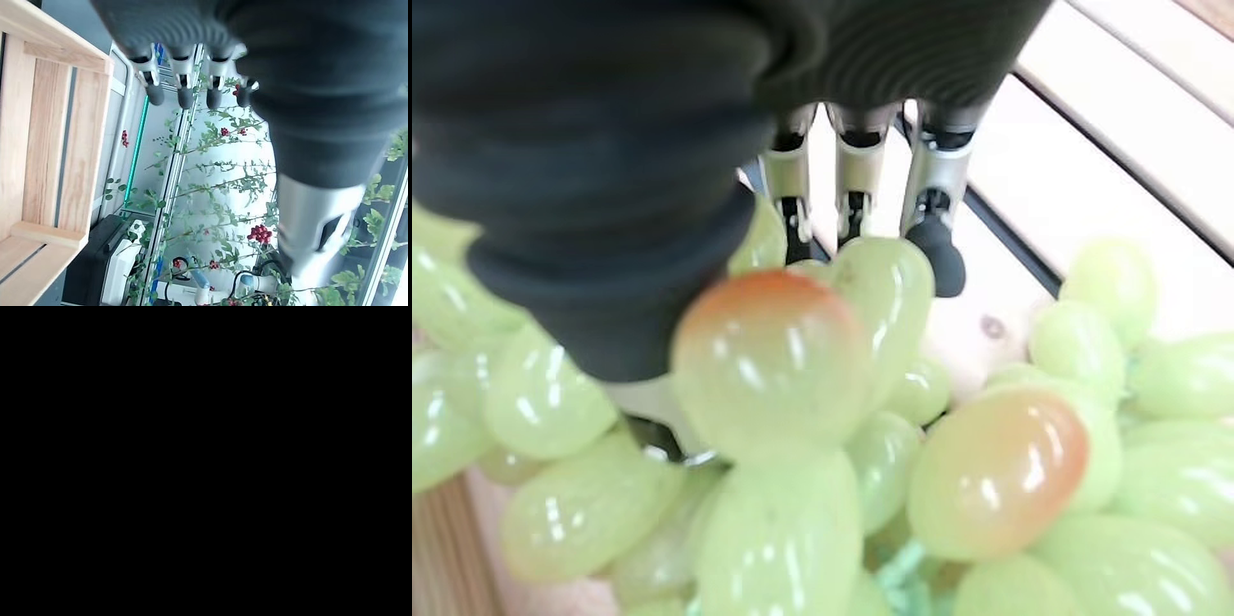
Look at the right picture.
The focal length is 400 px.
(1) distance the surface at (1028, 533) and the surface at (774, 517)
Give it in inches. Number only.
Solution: 1.9
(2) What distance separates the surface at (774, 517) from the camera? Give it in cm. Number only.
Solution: 7.4
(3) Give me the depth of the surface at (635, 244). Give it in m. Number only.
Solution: 0.054
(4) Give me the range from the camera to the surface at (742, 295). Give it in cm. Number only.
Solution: 6.4
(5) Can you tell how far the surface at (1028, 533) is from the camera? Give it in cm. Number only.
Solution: 7.8
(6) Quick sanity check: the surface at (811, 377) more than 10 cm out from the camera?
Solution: No.
